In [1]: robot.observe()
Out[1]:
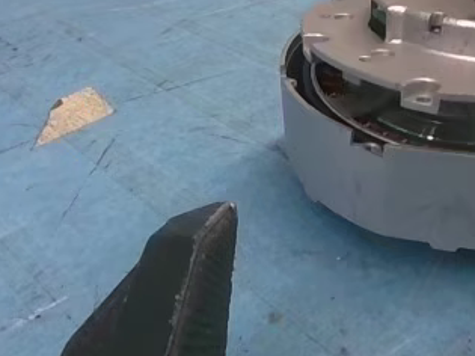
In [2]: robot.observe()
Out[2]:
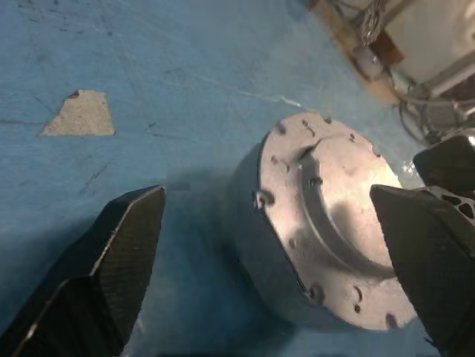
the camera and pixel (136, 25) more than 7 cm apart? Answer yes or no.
Yes
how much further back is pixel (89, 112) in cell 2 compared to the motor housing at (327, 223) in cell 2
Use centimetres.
2.2
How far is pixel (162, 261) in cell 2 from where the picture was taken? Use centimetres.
11.8
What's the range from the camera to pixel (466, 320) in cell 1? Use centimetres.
12.3
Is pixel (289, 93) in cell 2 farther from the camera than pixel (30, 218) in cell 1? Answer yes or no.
Yes
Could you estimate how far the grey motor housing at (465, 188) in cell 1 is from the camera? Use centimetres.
12.3
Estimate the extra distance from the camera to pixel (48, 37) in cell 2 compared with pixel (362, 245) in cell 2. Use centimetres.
2.8
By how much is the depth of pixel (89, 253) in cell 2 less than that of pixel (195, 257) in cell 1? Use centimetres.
2.1
